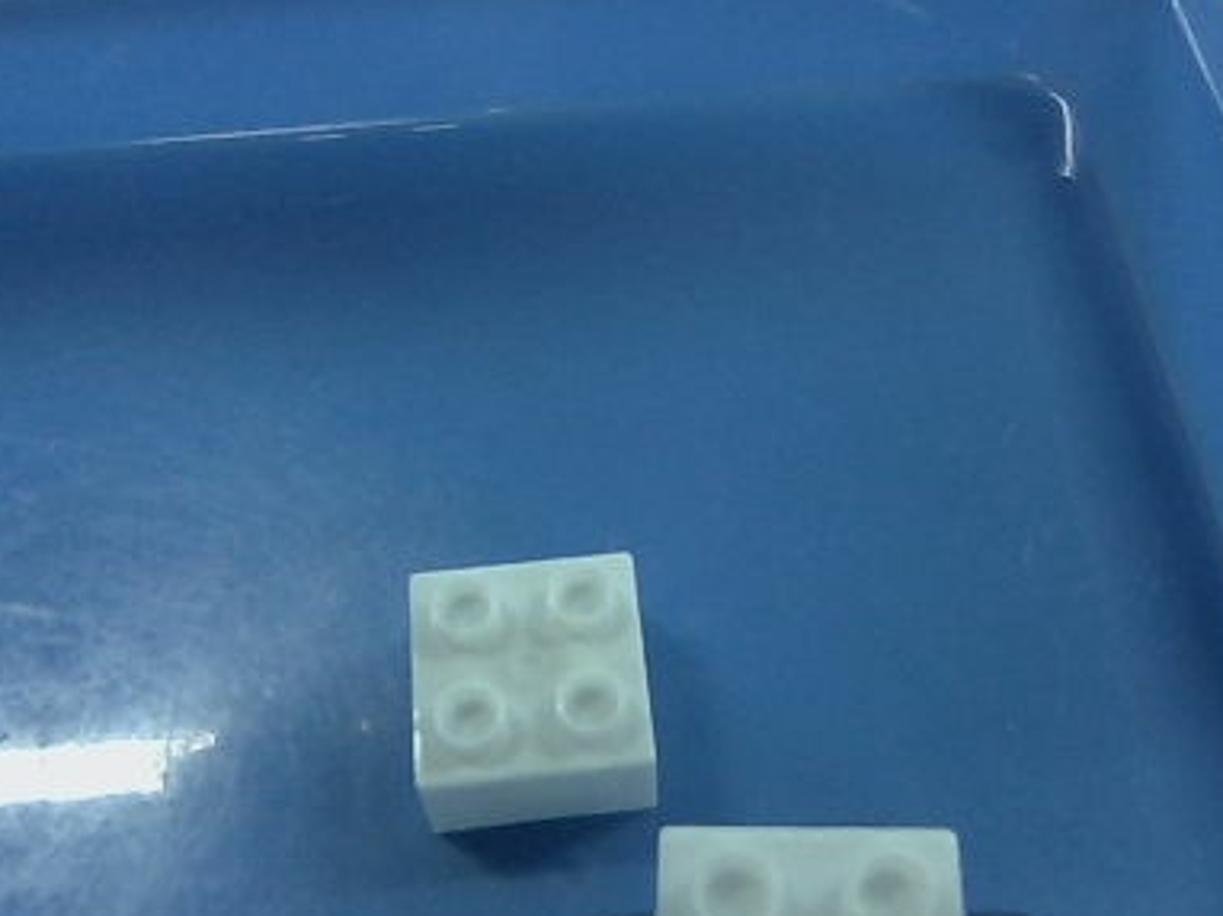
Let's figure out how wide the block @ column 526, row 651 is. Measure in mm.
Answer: about 32 millimeters
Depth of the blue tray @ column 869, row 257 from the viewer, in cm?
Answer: about 26.9 centimeters
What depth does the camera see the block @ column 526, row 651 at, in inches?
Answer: about 8.1 inches
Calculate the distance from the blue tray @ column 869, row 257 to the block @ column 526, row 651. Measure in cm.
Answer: about 10.4 centimeters
